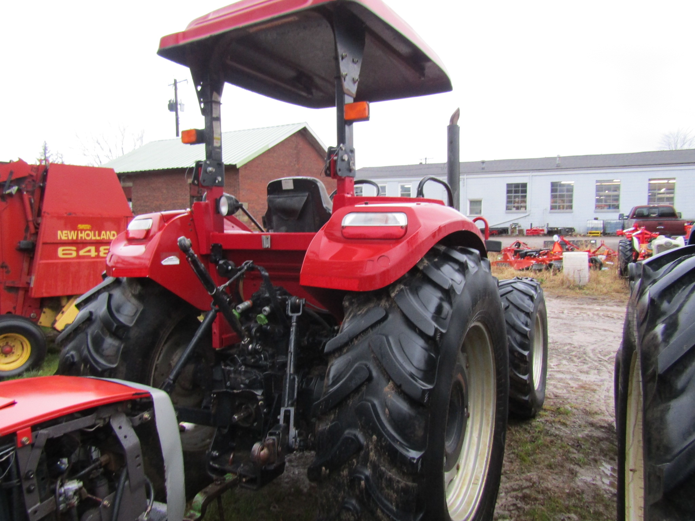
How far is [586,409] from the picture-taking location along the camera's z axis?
12.2ft

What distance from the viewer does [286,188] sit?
2.61 metres

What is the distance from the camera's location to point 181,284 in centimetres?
242

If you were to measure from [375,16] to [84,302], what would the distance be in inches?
79.4

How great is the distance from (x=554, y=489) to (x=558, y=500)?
99 millimetres

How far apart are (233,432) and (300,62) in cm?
214

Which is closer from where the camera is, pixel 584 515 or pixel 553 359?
pixel 584 515

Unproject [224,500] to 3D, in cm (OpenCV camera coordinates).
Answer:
(-66, 128, 255)

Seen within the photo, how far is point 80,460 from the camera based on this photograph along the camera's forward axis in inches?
53.7

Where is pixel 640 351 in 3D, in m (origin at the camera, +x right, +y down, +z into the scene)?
(0.88, 0.27, 1.42)

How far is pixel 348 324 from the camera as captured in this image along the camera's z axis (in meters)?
1.69

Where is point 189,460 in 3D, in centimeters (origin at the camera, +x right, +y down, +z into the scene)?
(-81, 103, 245)

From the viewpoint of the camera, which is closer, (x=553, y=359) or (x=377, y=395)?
(x=377, y=395)

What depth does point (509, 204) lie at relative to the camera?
32.6 m

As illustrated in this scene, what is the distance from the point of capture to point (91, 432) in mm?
1426

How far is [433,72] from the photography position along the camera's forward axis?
10.00 feet

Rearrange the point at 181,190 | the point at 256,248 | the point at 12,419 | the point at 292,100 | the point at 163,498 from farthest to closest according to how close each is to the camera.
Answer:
the point at 181,190
the point at 292,100
the point at 256,248
the point at 163,498
the point at 12,419

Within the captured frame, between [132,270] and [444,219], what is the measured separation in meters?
1.48

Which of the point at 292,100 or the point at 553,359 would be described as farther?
the point at 553,359

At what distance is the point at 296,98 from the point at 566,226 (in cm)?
3157

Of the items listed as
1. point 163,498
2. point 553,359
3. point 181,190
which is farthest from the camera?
point 181,190

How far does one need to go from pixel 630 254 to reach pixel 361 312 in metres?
10.7

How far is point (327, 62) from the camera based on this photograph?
2902 mm
